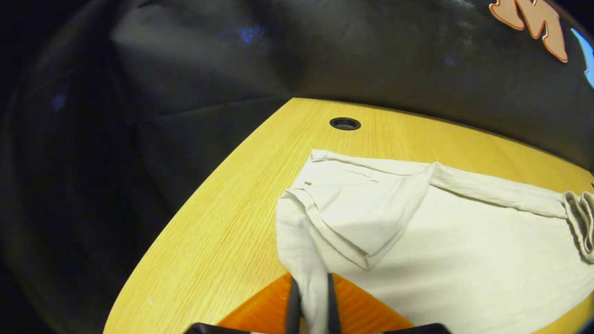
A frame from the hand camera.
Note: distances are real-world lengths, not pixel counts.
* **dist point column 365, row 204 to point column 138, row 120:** 63 centimeters
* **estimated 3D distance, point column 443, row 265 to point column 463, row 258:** 3 centimeters
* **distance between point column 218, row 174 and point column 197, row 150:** 37 centimeters
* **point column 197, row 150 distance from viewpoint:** 59 centimeters
